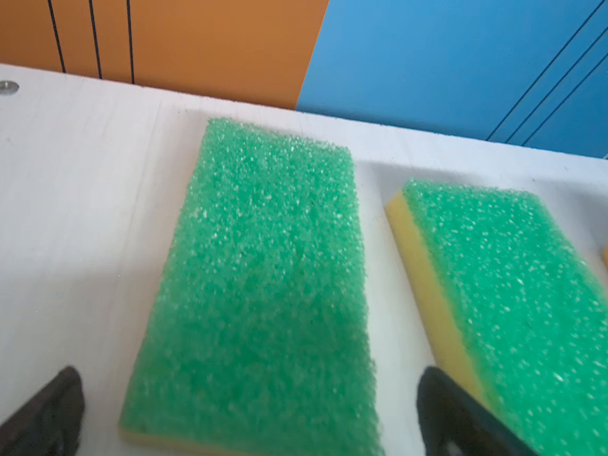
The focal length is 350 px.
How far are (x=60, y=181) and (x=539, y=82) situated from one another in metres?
0.591

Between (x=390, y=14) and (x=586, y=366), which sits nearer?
(x=586, y=366)

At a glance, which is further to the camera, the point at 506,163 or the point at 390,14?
the point at 390,14

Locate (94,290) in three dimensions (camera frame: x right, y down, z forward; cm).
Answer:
(-7.2, 2.0, 11.4)

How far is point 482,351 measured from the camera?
12.8cm

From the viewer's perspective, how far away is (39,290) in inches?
4.23

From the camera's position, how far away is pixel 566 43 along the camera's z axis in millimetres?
471

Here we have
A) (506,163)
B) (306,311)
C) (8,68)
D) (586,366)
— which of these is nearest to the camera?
(306,311)

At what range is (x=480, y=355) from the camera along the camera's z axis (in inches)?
5.03

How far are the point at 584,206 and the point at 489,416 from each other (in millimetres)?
197

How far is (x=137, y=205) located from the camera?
0.137 metres

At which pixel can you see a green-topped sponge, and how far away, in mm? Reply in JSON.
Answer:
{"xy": [251, 305], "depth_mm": 109}

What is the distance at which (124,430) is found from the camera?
0.097m

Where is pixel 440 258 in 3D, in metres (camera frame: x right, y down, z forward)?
(0.051, 0.010, 0.147)

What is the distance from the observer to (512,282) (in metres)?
0.148

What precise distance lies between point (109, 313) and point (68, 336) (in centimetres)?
1.3

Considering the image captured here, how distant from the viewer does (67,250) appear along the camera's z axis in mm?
118
